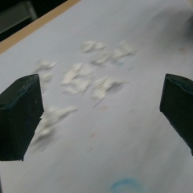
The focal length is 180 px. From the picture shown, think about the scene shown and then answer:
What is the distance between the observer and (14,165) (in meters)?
0.21

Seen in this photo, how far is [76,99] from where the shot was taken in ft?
0.86

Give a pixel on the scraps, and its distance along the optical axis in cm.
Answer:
(83,79), 28.9 cm

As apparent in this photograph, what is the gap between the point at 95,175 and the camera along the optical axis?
18.6 centimetres

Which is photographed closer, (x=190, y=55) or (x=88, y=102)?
(x=88, y=102)

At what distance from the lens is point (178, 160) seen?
7.18 inches

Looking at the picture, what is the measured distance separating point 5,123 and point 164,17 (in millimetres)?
402

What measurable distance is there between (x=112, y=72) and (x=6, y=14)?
5.357 ft

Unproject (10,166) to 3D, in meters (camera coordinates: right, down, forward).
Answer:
(-0.104, 0.085, 0.207)

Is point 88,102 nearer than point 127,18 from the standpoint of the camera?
Yes

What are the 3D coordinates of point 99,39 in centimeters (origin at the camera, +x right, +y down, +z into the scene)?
(0.7, -11.8, 36.2)

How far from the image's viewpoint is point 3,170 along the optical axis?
20.5 centimetres

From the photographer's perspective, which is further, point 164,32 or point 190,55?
point 164,32

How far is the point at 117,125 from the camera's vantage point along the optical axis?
0.22 m

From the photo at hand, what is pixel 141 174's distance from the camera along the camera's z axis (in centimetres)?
17.9

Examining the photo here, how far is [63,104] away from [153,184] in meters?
0.16

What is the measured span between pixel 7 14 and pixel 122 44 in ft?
5.21

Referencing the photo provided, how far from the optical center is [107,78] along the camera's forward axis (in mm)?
281
